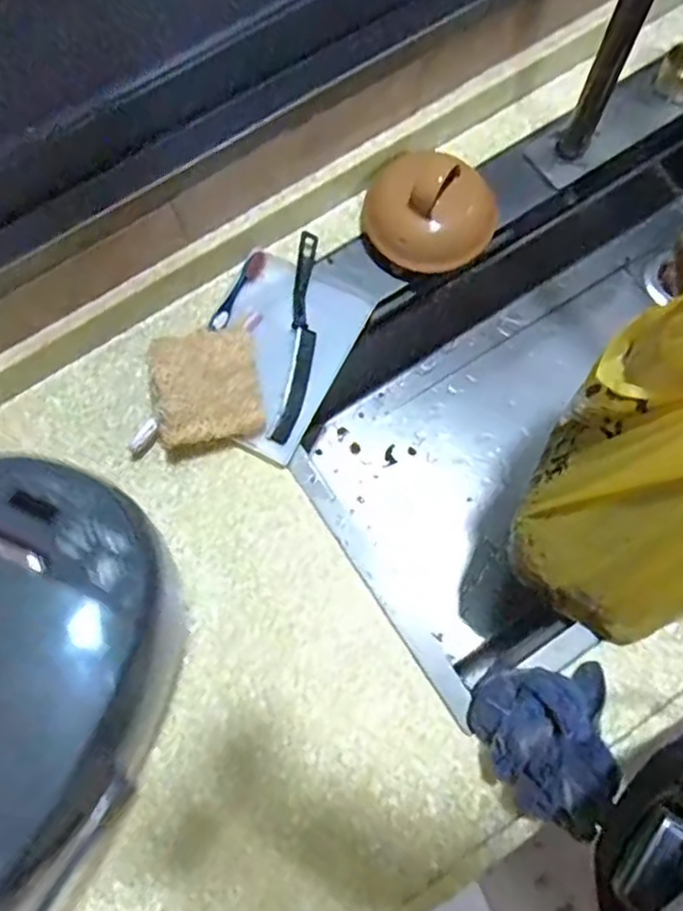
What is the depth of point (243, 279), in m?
0.650
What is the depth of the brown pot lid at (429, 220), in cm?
63.9
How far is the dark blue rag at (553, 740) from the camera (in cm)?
51.6
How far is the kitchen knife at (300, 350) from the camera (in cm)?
63.6
